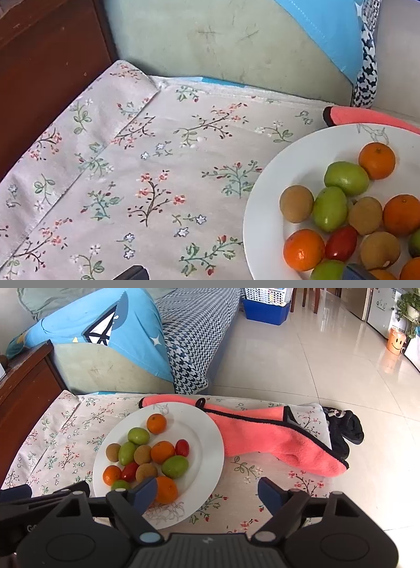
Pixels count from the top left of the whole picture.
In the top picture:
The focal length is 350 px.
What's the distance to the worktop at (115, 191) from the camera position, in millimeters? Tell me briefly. The camera is separated from the worktop at (115, 191) by 319 mm.
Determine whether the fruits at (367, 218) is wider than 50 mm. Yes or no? No.
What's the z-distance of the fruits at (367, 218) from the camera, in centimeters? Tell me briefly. Looking through the camera, the fruits at (367, 218) is about 24.9 cm away.
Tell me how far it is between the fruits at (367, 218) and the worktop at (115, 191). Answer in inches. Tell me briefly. Taking depth into account, the fruits at (367, 218) and the worktop at (115, 191) are 9.0 in apart.
